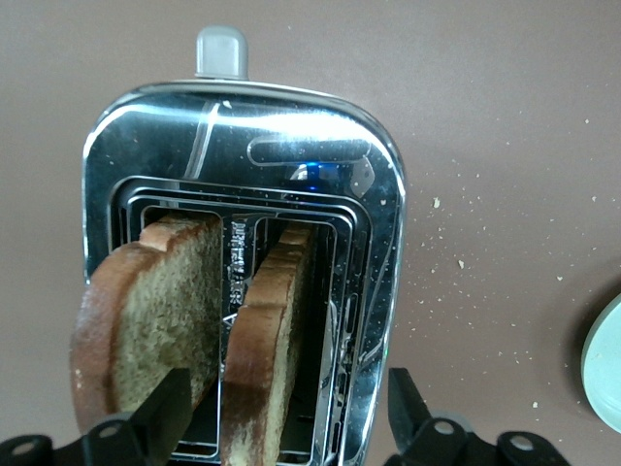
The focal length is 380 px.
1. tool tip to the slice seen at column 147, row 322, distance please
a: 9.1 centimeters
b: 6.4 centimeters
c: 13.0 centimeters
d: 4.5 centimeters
b
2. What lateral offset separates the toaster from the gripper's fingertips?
1.2 centimeters to the left
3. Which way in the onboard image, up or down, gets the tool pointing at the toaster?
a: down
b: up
b
